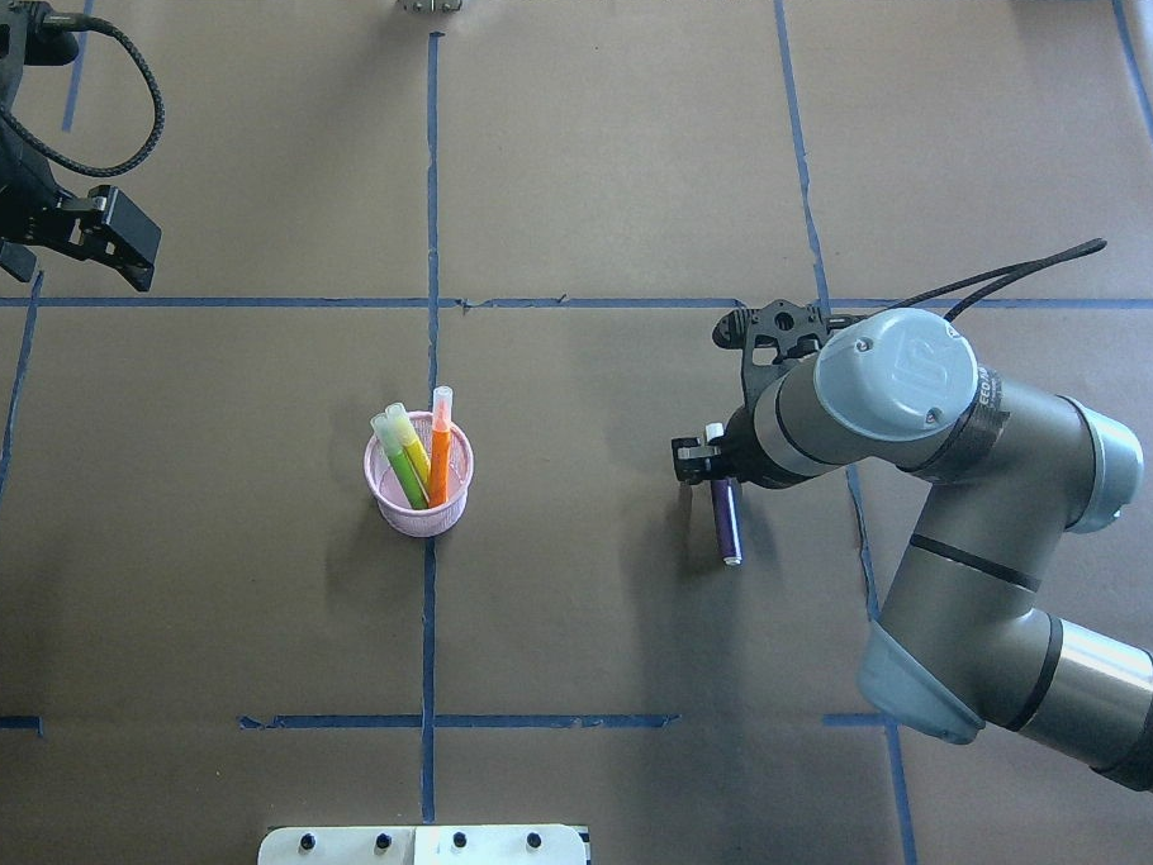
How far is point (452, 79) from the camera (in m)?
0.992
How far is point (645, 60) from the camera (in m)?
1.010
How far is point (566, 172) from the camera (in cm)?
95.3
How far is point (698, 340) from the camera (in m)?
0.888
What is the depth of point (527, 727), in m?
0.759
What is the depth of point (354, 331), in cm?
88.5
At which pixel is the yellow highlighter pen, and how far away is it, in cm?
(407, 431), 75.0 cm
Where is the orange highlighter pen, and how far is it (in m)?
(440, 423), 0.740 m
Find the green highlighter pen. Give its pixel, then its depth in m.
(387, 435), 0.742 m
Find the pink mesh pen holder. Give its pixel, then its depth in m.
(446, 521), 0.804 m
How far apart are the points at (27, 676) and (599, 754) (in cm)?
49.5
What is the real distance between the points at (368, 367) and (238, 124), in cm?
33.2
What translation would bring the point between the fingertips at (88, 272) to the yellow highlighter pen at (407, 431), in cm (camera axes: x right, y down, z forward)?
22.4, 11.7, 11.1
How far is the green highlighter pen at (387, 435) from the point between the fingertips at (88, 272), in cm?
26.1
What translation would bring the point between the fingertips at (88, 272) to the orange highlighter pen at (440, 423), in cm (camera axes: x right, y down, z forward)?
25.3, 11.0, 10.1
